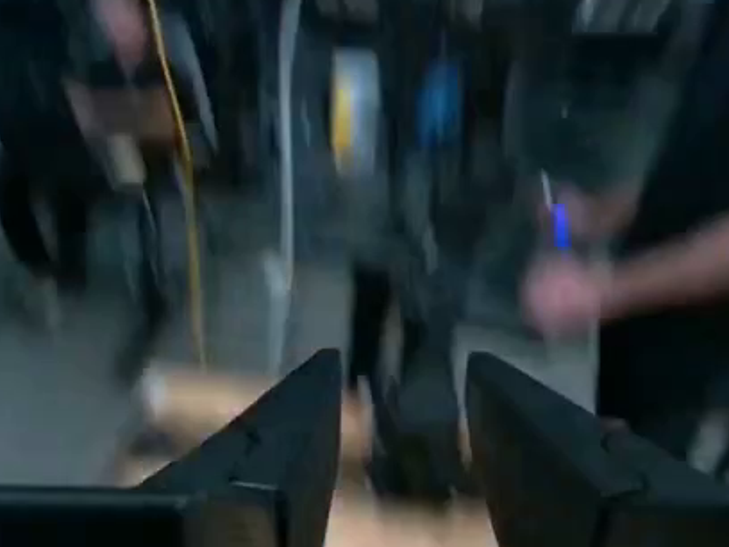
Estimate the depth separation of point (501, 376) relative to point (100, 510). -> by 0.2 feet
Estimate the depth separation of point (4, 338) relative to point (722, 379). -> by 4.2 feet
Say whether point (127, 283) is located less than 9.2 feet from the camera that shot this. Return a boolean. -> True
